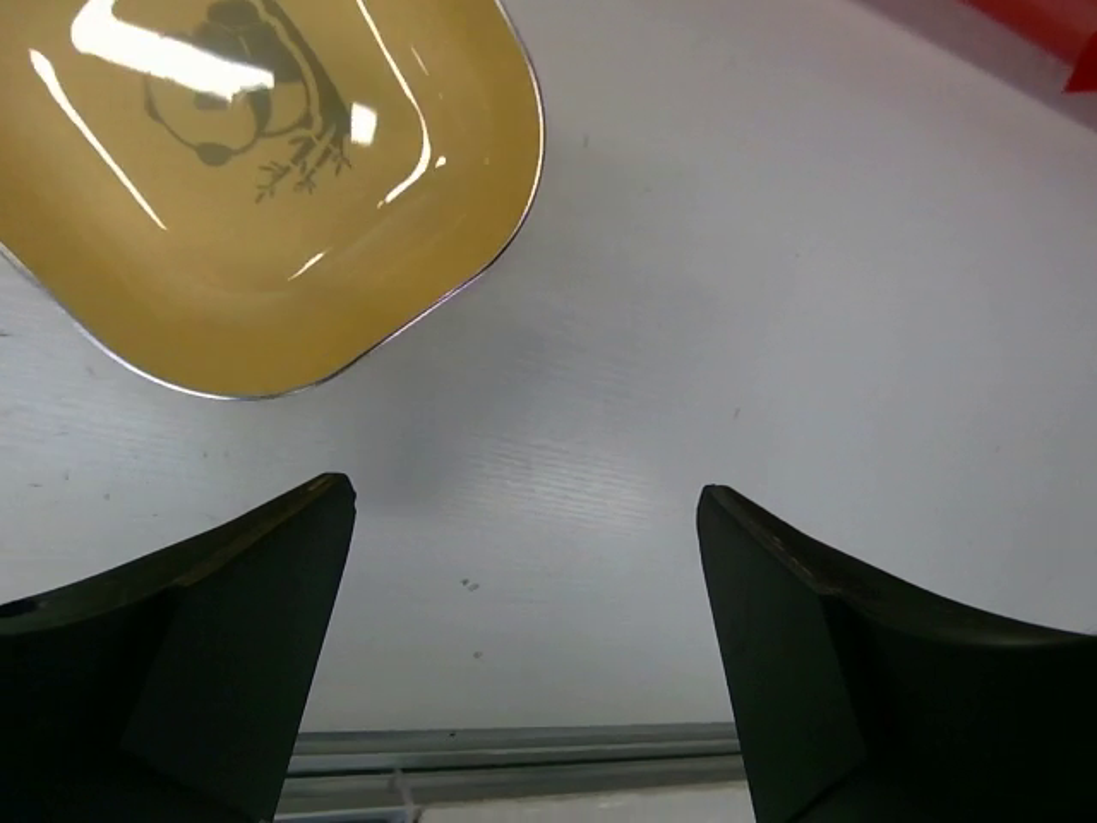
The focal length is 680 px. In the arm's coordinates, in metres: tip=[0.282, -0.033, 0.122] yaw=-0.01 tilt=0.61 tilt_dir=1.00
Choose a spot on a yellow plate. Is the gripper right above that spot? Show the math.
Yellow plate: pixel (249, 184)
Where the gripper would land: (428, 357)
Error right in the image ≈ -0.053 m
Error up in the image ≈ 0.061 m
Image right, in the arm's axes = (cos(yaw), sin(yaw)) = (cos(-0.01), sin(-0.01)) = (1.000, -0.010)
Image up, in the arm's axes = (-sin(yaw), cos(yaw)) = (0.010, 1.000)
Move = error right × image right + error up × image up = -0.053 × (1.000, -0.010) + 0.061 × (0.010, 1.000) = (-0.052, 0.062) m
Goal = tip + move = (0.282, -0.033) + (-0.052, 0.062) = (0.230, 0.029) m
Length of the move = √((-0.052)² + 0.062²) = 0.081 m
Lined up (within 0.02 m)? 0.081 ≥ 0.02, so no
